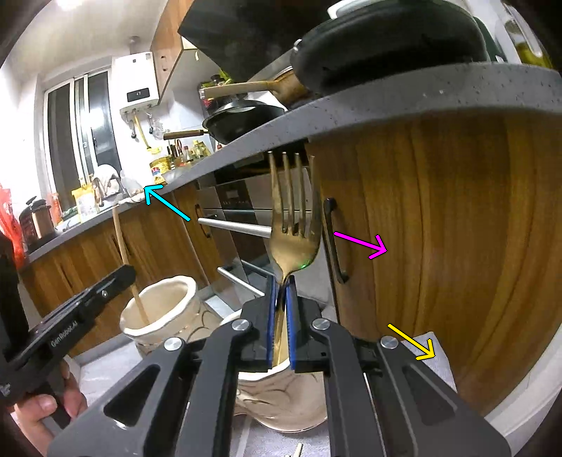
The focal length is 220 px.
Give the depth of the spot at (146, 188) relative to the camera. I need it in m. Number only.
1.429
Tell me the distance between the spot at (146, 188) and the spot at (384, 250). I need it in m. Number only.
1.676
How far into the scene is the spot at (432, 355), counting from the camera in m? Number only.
0.171
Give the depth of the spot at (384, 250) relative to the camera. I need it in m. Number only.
0.284
